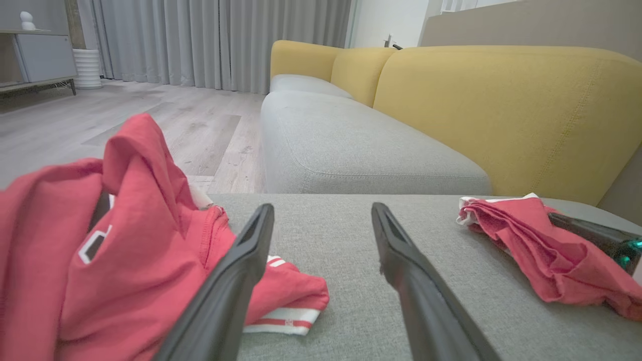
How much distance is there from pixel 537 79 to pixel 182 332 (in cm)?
84.5

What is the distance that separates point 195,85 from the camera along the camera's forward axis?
309.0cm

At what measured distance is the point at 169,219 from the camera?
168mm

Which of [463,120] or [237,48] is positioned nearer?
[463,120]

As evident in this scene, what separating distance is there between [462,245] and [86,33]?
382.3 cm

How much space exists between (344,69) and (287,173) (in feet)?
6.069

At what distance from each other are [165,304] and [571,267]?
0.955 feet

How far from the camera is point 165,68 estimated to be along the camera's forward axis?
293.5 centimetres

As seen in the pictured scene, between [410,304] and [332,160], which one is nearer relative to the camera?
[410,304]

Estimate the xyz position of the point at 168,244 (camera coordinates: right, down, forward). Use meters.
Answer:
(-0.100, 0.034, 0.158)

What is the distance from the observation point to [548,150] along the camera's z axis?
571 mm

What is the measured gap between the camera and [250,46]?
3.012 m

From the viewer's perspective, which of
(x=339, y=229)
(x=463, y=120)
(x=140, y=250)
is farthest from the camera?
(x=463, y=120)

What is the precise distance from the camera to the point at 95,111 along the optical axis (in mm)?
1715

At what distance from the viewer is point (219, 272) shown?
6.9 cm

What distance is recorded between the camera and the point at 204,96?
2622 millimetres

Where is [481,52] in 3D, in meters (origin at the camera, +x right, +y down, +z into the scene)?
(0.530, -0.466, 0.796)

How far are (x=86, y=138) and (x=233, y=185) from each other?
0.977 metres

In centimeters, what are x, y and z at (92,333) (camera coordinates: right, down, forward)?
(-11.2, 6.9, 11.2)

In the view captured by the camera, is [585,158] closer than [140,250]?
No

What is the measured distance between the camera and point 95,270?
111mm

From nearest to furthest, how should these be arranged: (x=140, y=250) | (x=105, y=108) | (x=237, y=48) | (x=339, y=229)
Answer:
(x=140, y=250) → (x=339, y=229) → (x=105, y=108) → (x=237, y=48)

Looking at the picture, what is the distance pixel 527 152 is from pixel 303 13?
3227 mm
